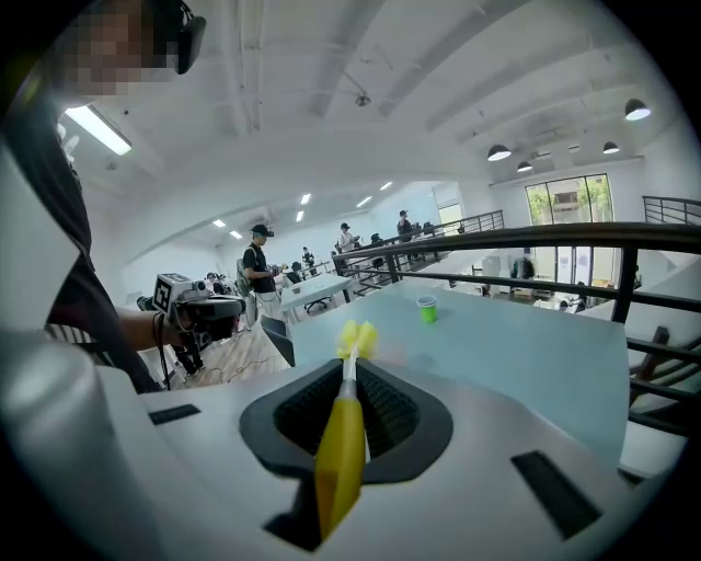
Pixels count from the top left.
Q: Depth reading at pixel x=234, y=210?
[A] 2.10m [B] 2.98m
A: [A] 2.10m
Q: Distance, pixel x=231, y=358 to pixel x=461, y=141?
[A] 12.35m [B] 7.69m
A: [B] 7.69m
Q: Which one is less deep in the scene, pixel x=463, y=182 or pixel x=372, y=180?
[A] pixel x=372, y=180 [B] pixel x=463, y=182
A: [A] pixel x=372, y=180
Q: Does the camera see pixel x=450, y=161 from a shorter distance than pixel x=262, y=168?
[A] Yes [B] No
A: [B] No
